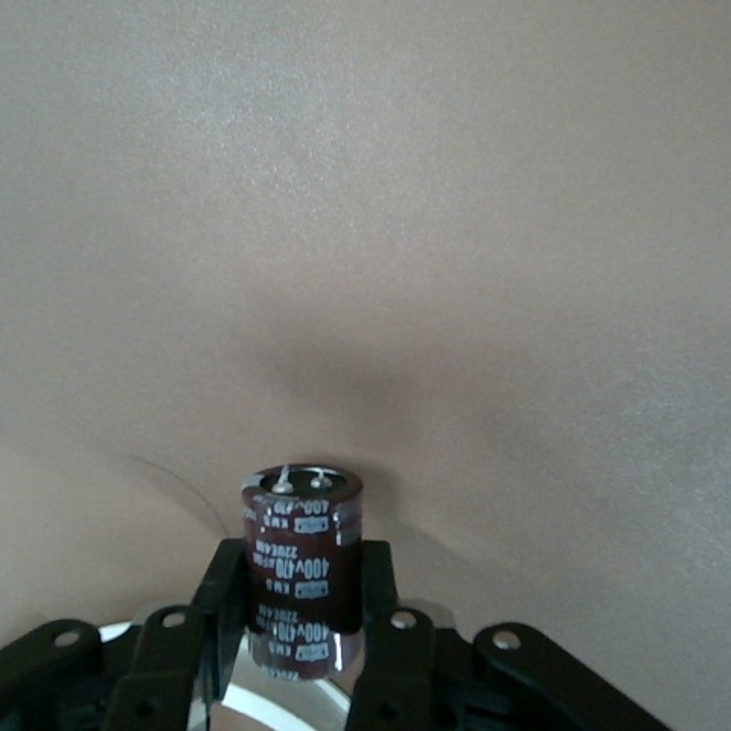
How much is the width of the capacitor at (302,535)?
Around 2.8cm.
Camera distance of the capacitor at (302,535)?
Around 13.9cm.
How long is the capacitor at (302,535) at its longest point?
Around 5.3cm.
